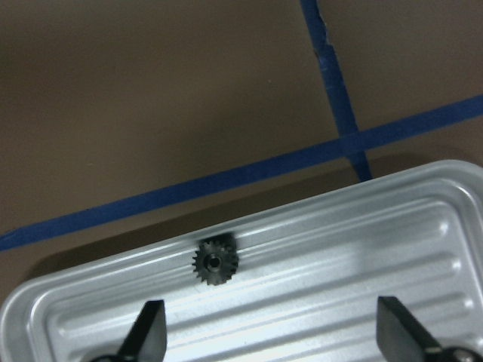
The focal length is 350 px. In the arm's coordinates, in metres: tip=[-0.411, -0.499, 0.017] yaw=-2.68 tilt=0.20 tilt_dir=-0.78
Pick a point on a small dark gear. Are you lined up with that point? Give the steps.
Small dark gear: at (215, 264)
Spot straight below the gripper: (268, 297)
Offset right in the picture ≈ -0.027 m
Offset up in the picture ≈ 0.018 m
Picture right, in the arm's axes = (cos(yaw), sin(yaw)) = (cos(-2.68), sin(-2.68)) = (-0.895, -0.445)
Picture up, in the arm's axes = (-sin(yaw), cos(yaw)) = (0.445, -0.895)
Move = offset right × picture right + offset up × picture up = -0.027 × (-0.895, -0.445) + 0.018 × (0.445, -0.895) = (0.032, -0.004) m
Target = tip + move = (-0.411, -0.499) + (0.032, -0.004) = (-0.379, -0.503) m
Length of the move = √(0.032² + (-0.004)²) = 0.032 m
Lined up (within 0.02 m)? 0.032 ≥ 0.02, so no
